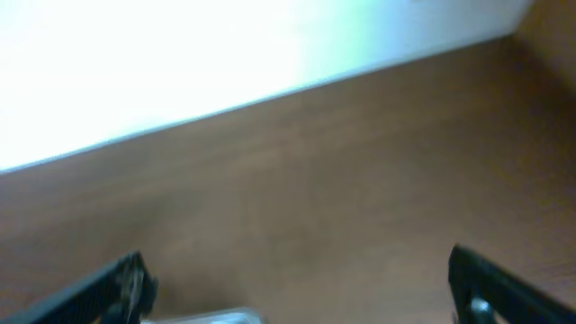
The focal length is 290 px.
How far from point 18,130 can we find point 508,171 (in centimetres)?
79.9

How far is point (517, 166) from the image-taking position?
1.418ft

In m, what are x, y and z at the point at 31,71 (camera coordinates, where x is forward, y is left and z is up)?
(0.414, 0.364, 0.128)

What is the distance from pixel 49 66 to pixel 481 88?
69.0cm

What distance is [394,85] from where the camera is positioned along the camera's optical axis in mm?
540

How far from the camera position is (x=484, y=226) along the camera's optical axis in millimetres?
398

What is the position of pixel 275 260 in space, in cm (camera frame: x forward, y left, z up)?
(41.5, 1.4, -14.2)

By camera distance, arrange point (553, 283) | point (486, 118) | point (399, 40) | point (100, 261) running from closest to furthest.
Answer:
1. point (553, 283)
2. point (100, 261)
3. point (486, 118)
4. point (399, 40)

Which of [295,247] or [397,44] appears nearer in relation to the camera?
[295,247]

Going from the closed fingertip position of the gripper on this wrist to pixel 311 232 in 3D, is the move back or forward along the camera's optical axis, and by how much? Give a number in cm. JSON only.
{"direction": "forward", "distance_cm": 33.3}

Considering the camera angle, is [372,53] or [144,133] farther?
[144,133]

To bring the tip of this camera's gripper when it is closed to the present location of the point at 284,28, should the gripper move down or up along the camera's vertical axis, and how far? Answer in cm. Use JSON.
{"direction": "up", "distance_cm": 23.9}

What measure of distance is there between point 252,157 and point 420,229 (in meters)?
0.285

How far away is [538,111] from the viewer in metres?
0.473

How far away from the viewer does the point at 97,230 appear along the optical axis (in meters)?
0.478

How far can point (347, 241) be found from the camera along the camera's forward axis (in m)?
0.414

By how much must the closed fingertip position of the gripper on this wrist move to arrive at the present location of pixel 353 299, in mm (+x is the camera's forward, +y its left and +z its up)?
(282, -88, -145)

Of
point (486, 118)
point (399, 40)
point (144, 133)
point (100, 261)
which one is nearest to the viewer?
point (100, 261)

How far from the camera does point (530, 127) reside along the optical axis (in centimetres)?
46.1

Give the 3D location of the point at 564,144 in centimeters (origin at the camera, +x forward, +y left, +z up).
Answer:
(43.9, -42.4, 2.5)

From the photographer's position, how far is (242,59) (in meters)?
0.482

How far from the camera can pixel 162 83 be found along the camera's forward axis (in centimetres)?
48.5

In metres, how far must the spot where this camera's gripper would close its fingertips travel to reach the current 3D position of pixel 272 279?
0.335

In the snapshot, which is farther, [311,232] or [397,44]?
[397,44]

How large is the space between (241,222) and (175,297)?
0.137 meters

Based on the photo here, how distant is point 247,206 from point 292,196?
0.071 meters

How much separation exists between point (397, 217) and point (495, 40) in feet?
1.391
